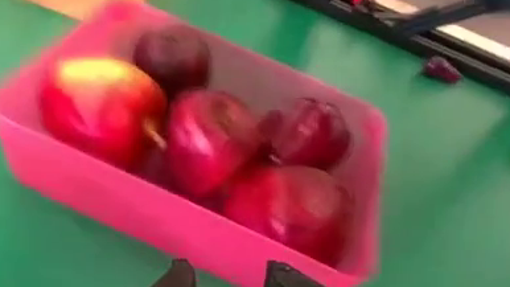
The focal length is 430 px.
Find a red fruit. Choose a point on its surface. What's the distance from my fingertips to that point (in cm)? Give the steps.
Where the fingertips would meet: pixel (232, 279), depth ~ 11.0 cm
Red fruit: pixel (102, 99), depth ~ 28.1 cm
Ahead = object depth - fingertip depth = 28.1 - 11.0 = 17.1 cm
Right of the fingertips ~ -6.9 cm
Down from the fingertips ~ -8.8 cm
Total distance = sqrt(ahead**2 + right**2 + down**2) = sqrt(17.1**2 + (-6.9)**2 + (-8.8)**2) = 20.4 cm
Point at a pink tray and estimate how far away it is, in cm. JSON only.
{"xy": [105, 192], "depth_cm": 26.9}
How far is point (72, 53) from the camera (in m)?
0.318
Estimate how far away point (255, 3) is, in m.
0.588
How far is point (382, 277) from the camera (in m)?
0.335
